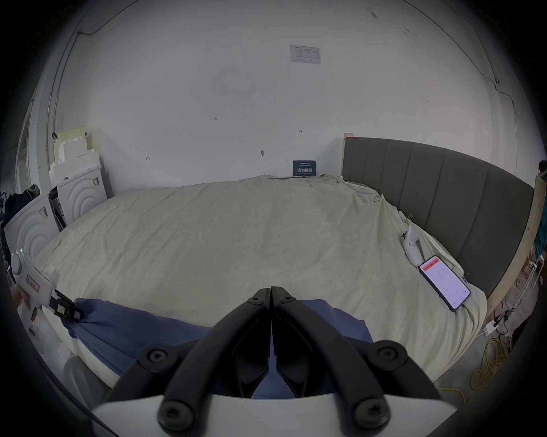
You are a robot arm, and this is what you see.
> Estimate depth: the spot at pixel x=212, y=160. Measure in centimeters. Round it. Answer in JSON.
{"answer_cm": 110}
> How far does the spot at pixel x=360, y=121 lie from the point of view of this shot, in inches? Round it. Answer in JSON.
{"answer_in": 39}
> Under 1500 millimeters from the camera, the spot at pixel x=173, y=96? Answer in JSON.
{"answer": true}
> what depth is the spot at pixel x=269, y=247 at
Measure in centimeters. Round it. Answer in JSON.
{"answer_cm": 41}
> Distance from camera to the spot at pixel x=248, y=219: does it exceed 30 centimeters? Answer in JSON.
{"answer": true}
